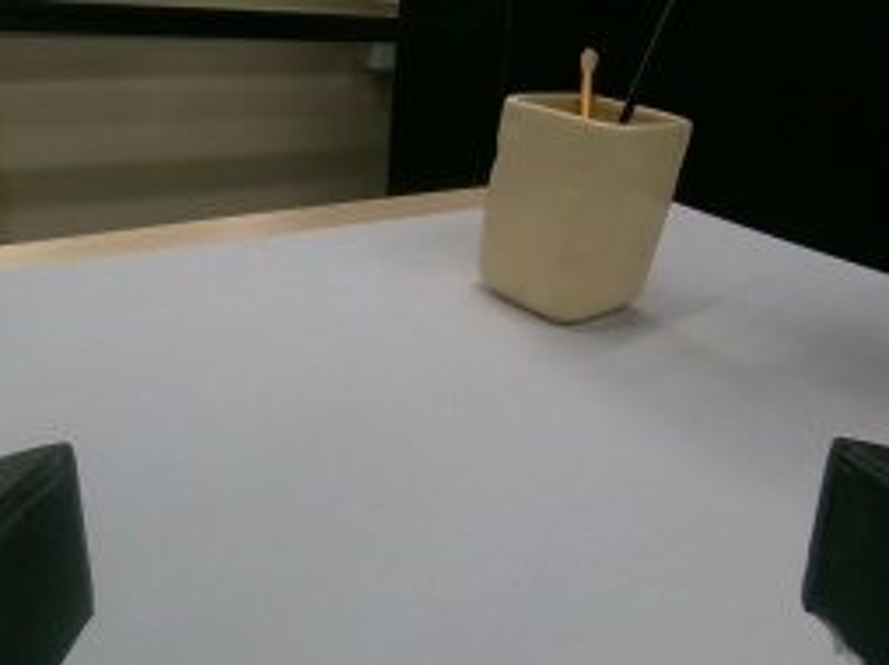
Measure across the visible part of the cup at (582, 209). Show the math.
Actual span: about 9.4 cm
Edges: (491, 187), (658, 229)
Span in pixels = sqrt((658 - 491)^2 + (229 - 187)^2) = 172 px
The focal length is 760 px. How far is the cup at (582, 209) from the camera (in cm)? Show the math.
Distance from the camera = focal length * actual span / span in pixels = 760 * 9.4 / 172 = 41.5 cm
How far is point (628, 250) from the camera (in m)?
0.412
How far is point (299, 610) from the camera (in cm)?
22.7
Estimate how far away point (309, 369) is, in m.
0.355
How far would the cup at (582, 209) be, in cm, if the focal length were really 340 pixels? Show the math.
Distance from the camera = focal length * actual span / span in pixels = 340 * 9.4 / 172 = 18.6 cm
